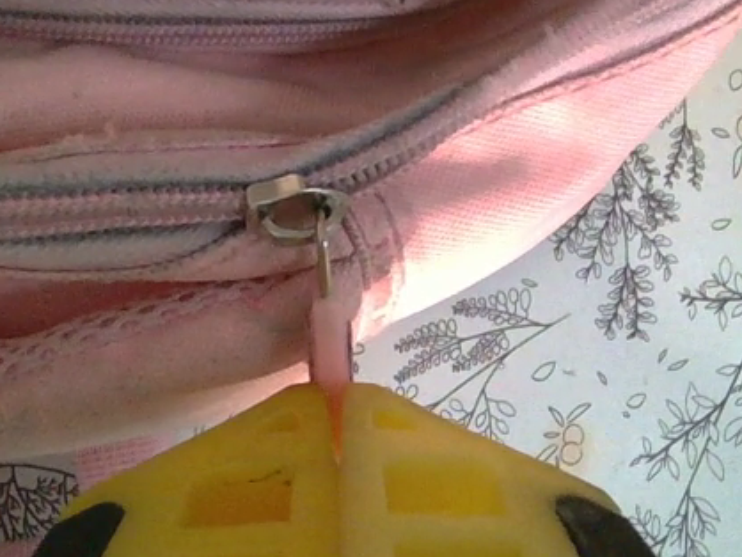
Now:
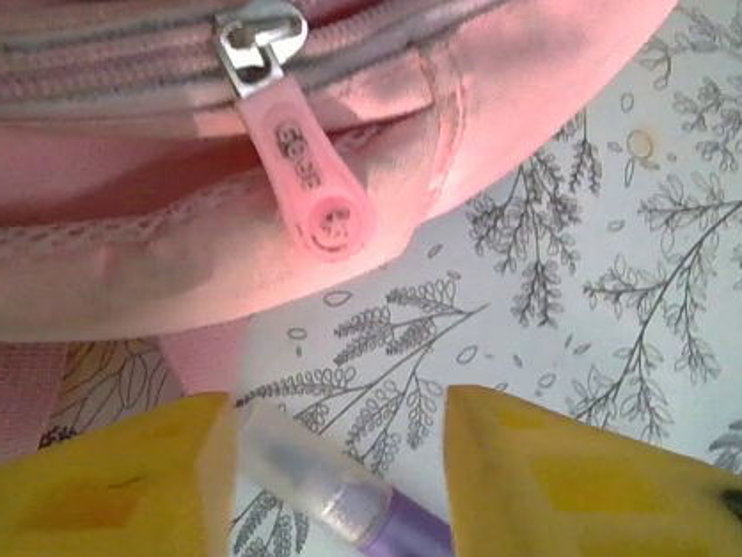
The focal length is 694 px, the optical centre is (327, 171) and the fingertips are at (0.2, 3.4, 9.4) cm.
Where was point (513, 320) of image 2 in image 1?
[598, 332]
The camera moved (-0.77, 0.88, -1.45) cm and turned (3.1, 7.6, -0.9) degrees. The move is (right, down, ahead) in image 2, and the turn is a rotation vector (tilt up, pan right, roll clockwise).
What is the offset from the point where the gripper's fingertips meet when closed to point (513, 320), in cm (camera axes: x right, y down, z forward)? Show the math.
Match in image 1: (598, 332)
Lens distortion: small
With the camera's turn undone = (598, 332) rotated by (-3.1, -7.6, 0.9) degrees = (497, 368)
Parallax in y = 368 - 320 = 48 px
Pixels from centre = 368 - 171 = 197 px
Depth = (focal length × move down - pixels from centre × move ahead) / parallax = (694 × 0.88 - 197 × (-1.45)) / 48 = (610.72 - (-285.65)) / 48 = 896.37 / 48 = 18.7 cm
Right of the camera = (x - centre x) × depth / focal length = (513 - 327) × 18.7 / 694 = 5.0 cm
Down from the camera = (y - centre y) × depth / focal length = (320 - 171) × 18.7 / 694 = 4.0 cm
Offset = (right, down, depth) - fingertips = (5.0, 4.0, 18.7) - (0.2, 3.4, 9.4) = (4.8, 0.6, 9.3) cm
Between the fingers? no
